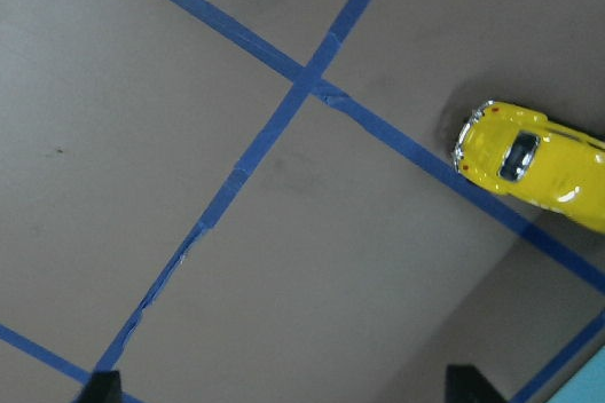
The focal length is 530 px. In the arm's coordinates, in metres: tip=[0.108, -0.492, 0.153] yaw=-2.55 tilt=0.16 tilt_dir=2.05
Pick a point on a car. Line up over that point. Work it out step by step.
Car: at (525, 156)
Where the gripper would land: (265, 212)
Offset right in the image ~ 0.130 m
Offset up in the image ~ 0.039 m
Image right, in the arm's axes = (cos(yaw), sin(yaw)) = (cos(-2.55), sin(-2.55)) = (-0.830, -0.558)
Image up, in the arm's axes = (-sin(yaw), cos(yaw)) = (0.558, -0.830)
Move = offset right * image right + offset up * image up = 0.130 * (-0.830, -0.558) + 0.039 * (0.558, -0.830) = (-0.086, -0.105) m
New position = tip + move = (0.108, -0.492) + (-0.086, -0.105) = (0.022, -0.597) m
Distance to move = sqrt((-0.086)**2 + (-0.105)**2) = 0.136 m
Lined up before the move (within 0.02 m)? 0.136 >= 0.02, so no
